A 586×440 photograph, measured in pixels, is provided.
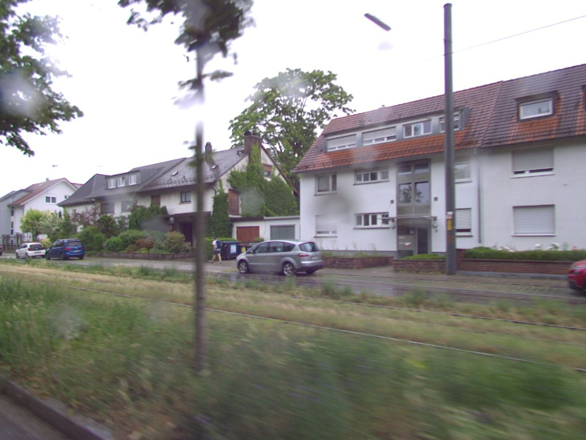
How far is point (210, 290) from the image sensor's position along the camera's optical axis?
13.7 m

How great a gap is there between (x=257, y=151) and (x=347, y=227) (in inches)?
581

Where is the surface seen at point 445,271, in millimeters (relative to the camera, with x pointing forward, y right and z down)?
(18755, 6635, 2193)

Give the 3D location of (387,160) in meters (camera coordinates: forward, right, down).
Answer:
(25.33, 5.60, -3.42)

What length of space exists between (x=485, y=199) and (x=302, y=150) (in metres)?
35.8

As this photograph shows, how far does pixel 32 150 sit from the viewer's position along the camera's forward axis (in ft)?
31.1

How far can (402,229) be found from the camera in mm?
26048

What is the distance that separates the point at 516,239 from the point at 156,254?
2442cm

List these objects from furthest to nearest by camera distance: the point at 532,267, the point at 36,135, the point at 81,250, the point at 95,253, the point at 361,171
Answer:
the point at 95,253
the point at 81,250
the point at 361,171
the point at 532,267
the point at 36,135

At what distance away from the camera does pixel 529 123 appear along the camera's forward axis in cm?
2206

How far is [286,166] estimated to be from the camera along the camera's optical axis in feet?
169

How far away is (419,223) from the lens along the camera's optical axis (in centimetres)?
2467

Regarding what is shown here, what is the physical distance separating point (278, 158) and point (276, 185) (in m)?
10.8

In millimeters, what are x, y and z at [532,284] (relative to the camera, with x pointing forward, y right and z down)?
(16786, 9244, 2437)

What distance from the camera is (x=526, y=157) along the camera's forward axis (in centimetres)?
2164

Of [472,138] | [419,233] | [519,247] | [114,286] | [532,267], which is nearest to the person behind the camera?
[114,286]

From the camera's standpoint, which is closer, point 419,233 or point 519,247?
point 519,247

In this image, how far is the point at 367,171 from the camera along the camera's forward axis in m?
26.9

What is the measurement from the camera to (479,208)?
74.8 feet

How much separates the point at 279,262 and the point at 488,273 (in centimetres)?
873

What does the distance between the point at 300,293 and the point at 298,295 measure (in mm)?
91

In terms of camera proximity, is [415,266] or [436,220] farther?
[436,220]

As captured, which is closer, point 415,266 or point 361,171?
point 415,266
